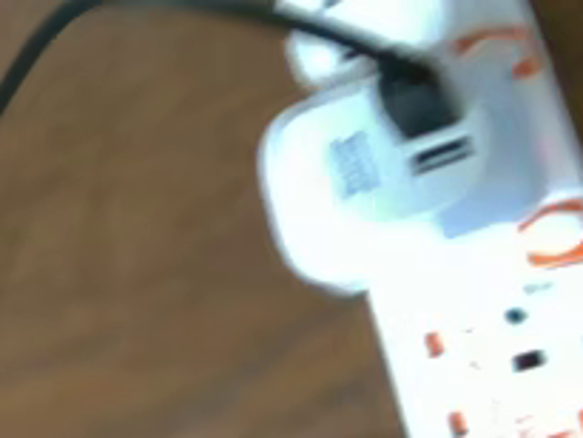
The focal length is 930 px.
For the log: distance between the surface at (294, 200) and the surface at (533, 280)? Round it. approx. 7 centimeters
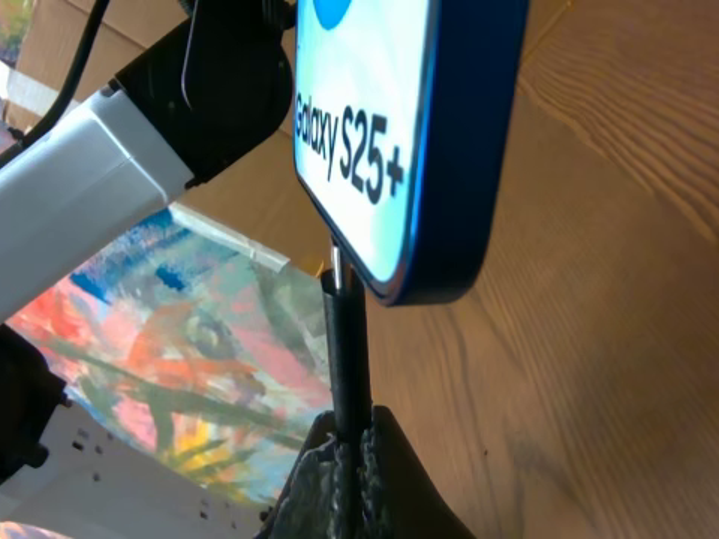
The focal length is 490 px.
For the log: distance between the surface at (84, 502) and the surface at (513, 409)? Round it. approx. 34 centimeters
